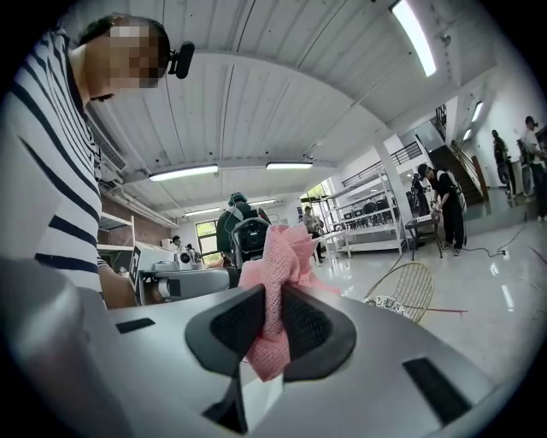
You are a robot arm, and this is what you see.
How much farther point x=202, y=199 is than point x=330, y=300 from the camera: three hundred sixty-three centimetres.
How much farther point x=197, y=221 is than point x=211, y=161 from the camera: two hundred seven centimetres.
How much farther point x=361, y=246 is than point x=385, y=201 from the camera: seventy-four centimetres.
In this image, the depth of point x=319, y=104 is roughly one hundred forty-eight centimetres.
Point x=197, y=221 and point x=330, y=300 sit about five hundred twelve centimetres from each other.
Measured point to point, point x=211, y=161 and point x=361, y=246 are four hundred three centimetres apart.
